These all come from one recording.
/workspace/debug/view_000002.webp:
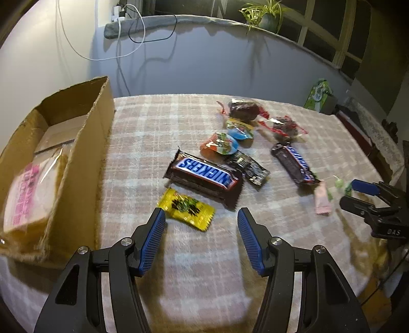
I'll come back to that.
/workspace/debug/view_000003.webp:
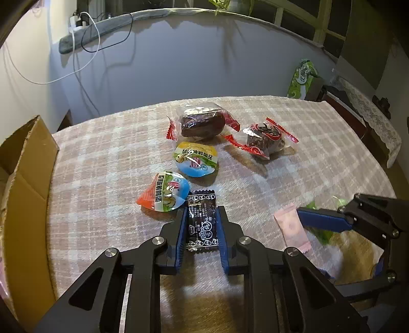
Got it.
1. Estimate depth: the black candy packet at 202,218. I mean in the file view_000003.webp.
It's about 118 mm away.
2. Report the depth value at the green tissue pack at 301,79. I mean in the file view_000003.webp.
Estimated at 603 mm.
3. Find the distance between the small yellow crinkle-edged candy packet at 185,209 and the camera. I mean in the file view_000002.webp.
The camera is 132 mm from the small yellow crinkle-edged candy packet at 185,209.
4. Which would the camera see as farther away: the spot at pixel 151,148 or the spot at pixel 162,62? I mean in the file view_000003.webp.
The spot at pixel 162,62 sits farther back.
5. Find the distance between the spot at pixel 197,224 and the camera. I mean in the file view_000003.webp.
It's about 115 mm away.
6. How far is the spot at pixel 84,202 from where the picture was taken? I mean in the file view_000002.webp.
I'd estimate 99 mm.
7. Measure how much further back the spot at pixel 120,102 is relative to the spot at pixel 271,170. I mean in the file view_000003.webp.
The gap is 400 mm.
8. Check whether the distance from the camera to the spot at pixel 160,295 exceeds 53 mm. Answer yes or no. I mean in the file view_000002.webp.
yes
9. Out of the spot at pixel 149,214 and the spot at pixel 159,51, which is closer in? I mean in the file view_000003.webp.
That's the spot at pixel 149,214.
